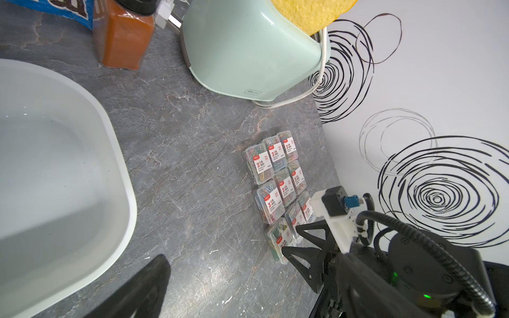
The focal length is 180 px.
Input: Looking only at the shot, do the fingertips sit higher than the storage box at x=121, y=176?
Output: No.
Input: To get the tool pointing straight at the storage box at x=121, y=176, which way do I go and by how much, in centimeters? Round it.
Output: Correction is 12cm left and 0cm up.
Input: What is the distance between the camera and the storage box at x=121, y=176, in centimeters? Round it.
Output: About 16cm.
